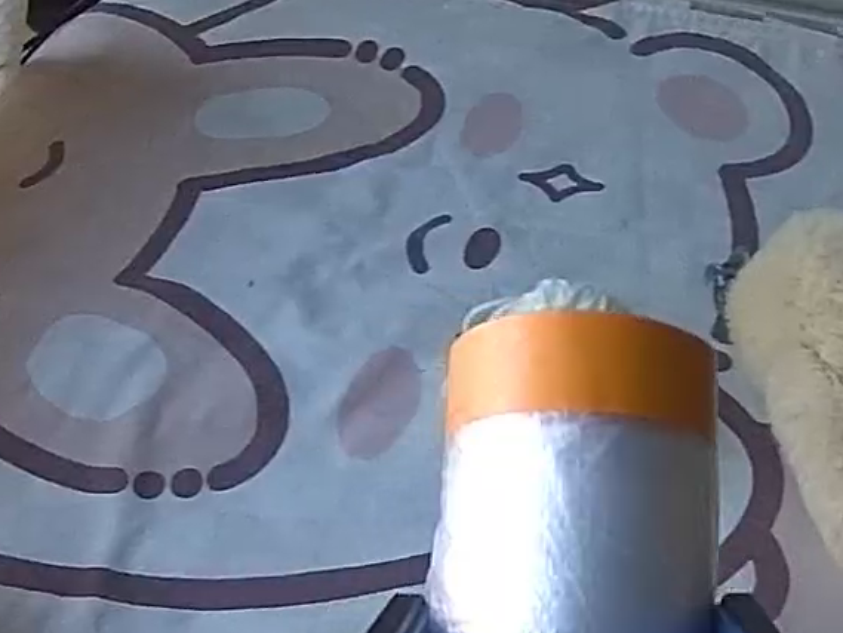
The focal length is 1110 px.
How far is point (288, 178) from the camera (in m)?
0.497
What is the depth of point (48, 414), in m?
0.405
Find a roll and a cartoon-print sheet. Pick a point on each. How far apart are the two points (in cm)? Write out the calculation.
Roll: pixel (572, 569), depth ≈ 14.0 cm
Cartoon-print sheet: pixel (144, 356), depth ≈ 42.4 cm
Difference across the image ≈ 17.5 cm
Depth difference = 42.4 − 14.0 = 28.4 cm
Distance = √(difference across the image² + depth difference²) = √(17.5² + 28.4²) = 33.4 cm
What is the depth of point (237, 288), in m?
0.448
